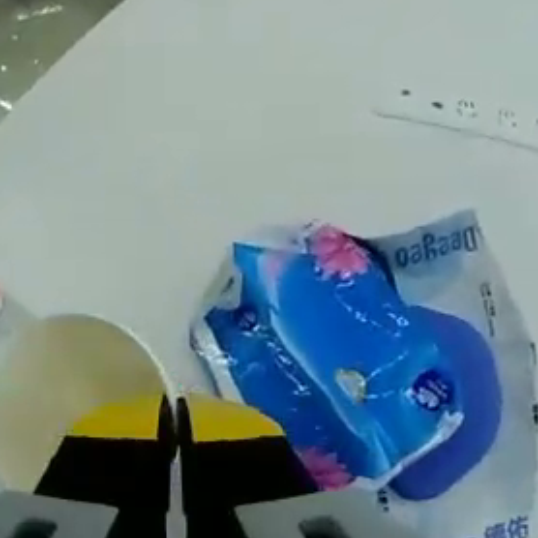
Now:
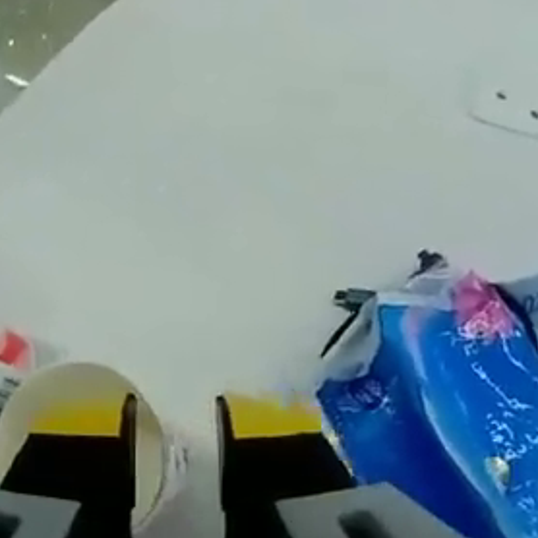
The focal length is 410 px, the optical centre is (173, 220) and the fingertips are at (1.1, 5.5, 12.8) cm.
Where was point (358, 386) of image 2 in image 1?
[240, 315]
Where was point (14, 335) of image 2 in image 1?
out of view
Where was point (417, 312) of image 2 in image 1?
[274, 254]
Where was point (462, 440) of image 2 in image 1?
[313, 354]
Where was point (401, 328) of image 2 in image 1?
[258, 265]
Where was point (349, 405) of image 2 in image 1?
[232, 331]
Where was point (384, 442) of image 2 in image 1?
[258, 359]
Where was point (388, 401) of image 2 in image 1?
[260, 327]
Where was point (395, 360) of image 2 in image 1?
[253, 290]
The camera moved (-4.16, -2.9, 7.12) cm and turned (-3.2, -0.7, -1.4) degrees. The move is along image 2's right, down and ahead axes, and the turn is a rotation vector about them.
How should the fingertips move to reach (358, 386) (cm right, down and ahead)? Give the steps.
Match in image 1: (240, 315)
Lens distortion: too large to triangulate
Depth by eye ≈ 15.1 cm
Right of the camera ≈ 7.9 cm
Down from the camera ≈ 7.1 cm
From the fingertips = (right, down, depth) - fingertips = (7.9, 7.1, 15.1) - (1.1, 5.5, 12.8) = (6.8, 1.6, 2.3) cm
Is that point where the fingertips would close? no
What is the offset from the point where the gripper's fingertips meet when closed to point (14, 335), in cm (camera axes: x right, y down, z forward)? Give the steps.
Match in image 1: out of view, so can't triangulate
Depth by eye ≈ 16.3 cm
Right of the camera ≈ -6.9 cm
Down from the camera ≈ 5.0 cm
From the fingertips = (right, down, depth) - fingertips = (-6.9, 5.0, 16.3) - (1.1, 5.5, 12.8) = (-8.0, -0.5, 3.5) cm
Is that point where the fingertips would close? no
